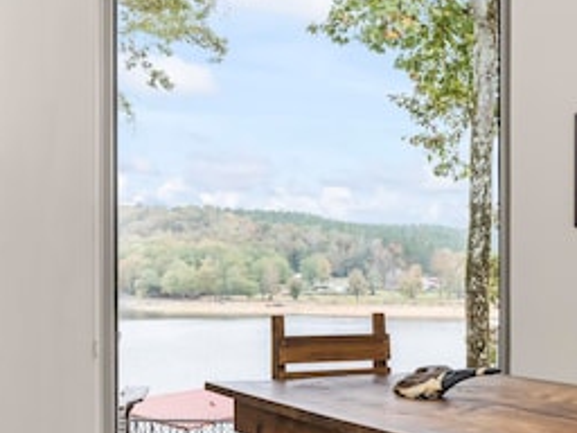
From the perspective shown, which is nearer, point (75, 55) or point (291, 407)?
point (291, 407)

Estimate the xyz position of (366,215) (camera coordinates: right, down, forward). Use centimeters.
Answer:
(36, 0, 427)

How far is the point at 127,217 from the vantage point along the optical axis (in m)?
4.37

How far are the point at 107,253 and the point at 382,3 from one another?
5.44ft

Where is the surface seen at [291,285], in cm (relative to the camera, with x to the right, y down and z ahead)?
(2, 32, 429)

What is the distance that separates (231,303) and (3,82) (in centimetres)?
134

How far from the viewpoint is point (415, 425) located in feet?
6.78

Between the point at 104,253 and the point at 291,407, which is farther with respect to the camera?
the point at 104,253

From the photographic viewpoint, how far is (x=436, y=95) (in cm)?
425

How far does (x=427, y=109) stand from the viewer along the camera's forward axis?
4.26m

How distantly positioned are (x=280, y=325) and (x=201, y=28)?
62.5 inches

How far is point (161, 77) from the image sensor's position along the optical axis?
173 inches

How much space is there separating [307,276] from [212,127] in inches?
31.3

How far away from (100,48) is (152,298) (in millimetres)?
1109

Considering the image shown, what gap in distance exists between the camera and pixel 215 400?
167 inches

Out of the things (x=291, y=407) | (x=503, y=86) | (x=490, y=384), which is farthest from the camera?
(x=503, y=86)

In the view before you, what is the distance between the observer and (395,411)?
91.4 inches

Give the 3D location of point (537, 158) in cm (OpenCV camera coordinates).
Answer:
(107, -25, 396)

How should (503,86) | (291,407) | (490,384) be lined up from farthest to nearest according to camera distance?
(503,86) > (490,384) > (291,407)

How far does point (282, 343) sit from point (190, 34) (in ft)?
5.33

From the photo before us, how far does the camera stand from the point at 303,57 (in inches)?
171

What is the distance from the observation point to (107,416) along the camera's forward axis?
4.19m

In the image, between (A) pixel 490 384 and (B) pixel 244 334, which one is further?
(B) pixel 244 334
